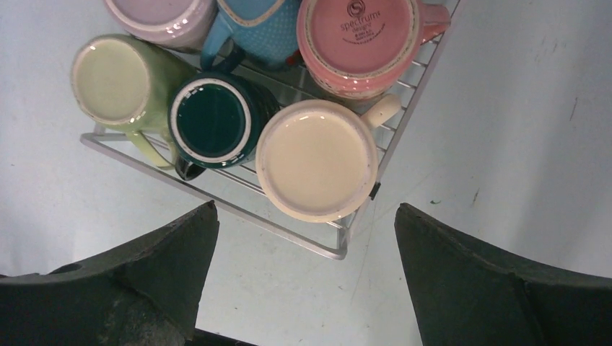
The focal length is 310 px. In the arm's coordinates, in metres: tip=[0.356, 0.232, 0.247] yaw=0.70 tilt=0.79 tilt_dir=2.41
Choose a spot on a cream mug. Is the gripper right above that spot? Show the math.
Cream mug: pixel (317, 155)
Spot straight below the gripper: (324, 179)
Gap right in the picture ≈ -0.006 m
Gap up in the picture ≈ 0.019 m
Picture right, in the arm's axes = (cos(yaw), sin(yaw)) = (cos(0.70), sin(0.70)) = (0.765, 0.644)
Picture up, in the arm's axes = (-sin(yaw), cos(yaw)) = (-0.644, 0.765)
Move = gap right · picture right + gap up · picture up = -0.006 · (0.765, 0.644) + 0.019 · (-0.644, 0.765) = (-0.017, 0.011) m
Goal = tip + move = (0.356, 0.232) + (-0.017, 0.011) = (0.339, 0.243) m
Length of the move = √((-0.017)² + 0.011²) = 0.02025 m
Lined up (within 0.02 m)? 0.02025 ≥ 0.02, so no
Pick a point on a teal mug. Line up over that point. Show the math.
Teal mug: pixel (224, 107)
Spot straight below the gripper: (324, 179)
Gap right in the picture ≈ -0.083 m
Gap up in the picture ≈ 0.058 m
Picture right, in the arm's axes = (cos(yaw), sin(yaw)) = (cos(0.70), sin(0.70)) = (0.765, 0.644)
Picture up, in the arm's axes = (-sin(yaw), cos(yaw)) = (-0.644, 0.765)
Move = gap right · picture right + gap up · picture up = -0.083 · (0.765, 0.644) + 0.058 · (-0.644, 0.765) = (-0.101, -0.009) m
Goal = tip + move = (0.356, 0.232) + (-0.101, -0.009) = (0.255, 0.223) m
Length of the move = √((-0.101)² + (-0.009)²) = 0.101 m
Lined up before the move (within 0.02 m)? 0.101 ≥ 0.02, so no
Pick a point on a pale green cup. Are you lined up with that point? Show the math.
Pale green cup: pixel (128, 76)
Spot straight below the gripper: (324, 179)
Gap right in the picture ≈ -0.163 m
Gap up in the picture ≈ 0.085 m
Picture right, in the arm's axes = (cos(yaw), sin(yaw)) = (cos(0.70), sin(0.70)) = (0.765, 0.644)
Picture up, in the arm's axes = (-sin(yaw), cos(yaw)) = (-0.644, 0.765)
Move = gap right · picture right + gap up · picture up = -0.163 · (0.765, 0.644) + 0.085 · (-0.644, 0.765) = (-0.179, -0.040) m
Goal = tip + move = (0.356, 0.232) + (-0.179, -0.040) = (0.177, 0.192) m
Length of the move = √((-0.179)² + (-0.040)²) = 0.183 m
Lined up (within 0.02 m)? 0.183 ≥ 0.02, so no
